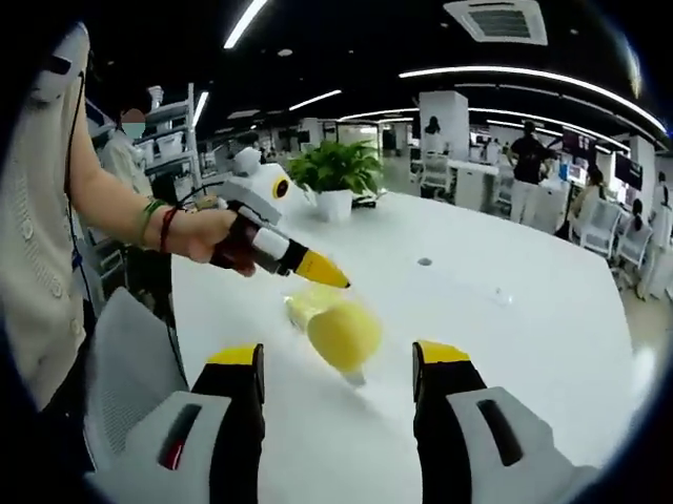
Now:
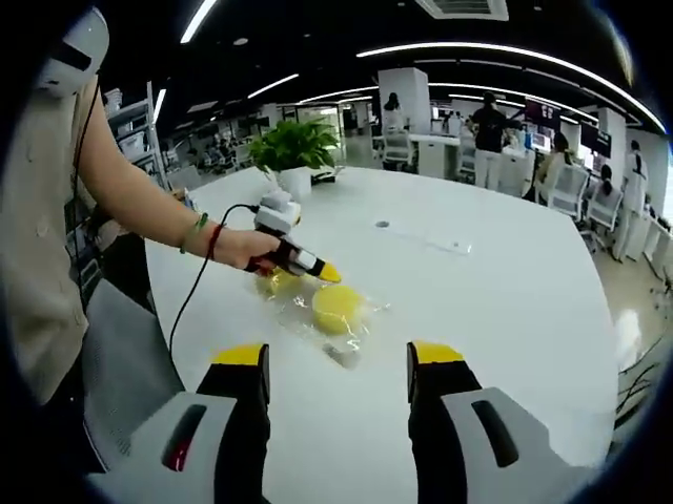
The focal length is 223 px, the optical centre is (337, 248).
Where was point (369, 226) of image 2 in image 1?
[410, 262]
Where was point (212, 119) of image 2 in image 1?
[253, 127]
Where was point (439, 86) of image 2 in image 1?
[478, 111]
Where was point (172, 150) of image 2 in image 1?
[211, 153]
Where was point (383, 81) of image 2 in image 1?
[424, 103]
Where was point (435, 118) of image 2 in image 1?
[474, 144]
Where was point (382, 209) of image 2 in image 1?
[422, 243]
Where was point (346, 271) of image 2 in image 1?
[384, 311]
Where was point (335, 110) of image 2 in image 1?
[375, 130]
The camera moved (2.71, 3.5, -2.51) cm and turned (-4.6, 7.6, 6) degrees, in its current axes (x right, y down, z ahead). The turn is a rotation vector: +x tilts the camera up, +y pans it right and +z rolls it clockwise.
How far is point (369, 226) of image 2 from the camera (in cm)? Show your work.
Match in image 1: (410, 262)
Lens distortion: small
With the camera's turn undone = (410, 262) rotated by (4.6, -7.6, -6) degrees = (379, 238)
Disparity in y = 238 - 226 = 12 px
Pixels from centre = 238 - 248 = -10 px
Depth = (focal length * move down - pixels from centre * move ahead) / disparity = (223 * 3.5 - (-10) * (-2.51)) / 12 = (780.5 - 25.1) / 12 = 755.4 / 12 = 62.9 cm
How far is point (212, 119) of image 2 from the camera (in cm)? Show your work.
Match in image 1: (253, 127)
Lens distortion: too large to triangulate
Estimated depth: about 465.5 cm
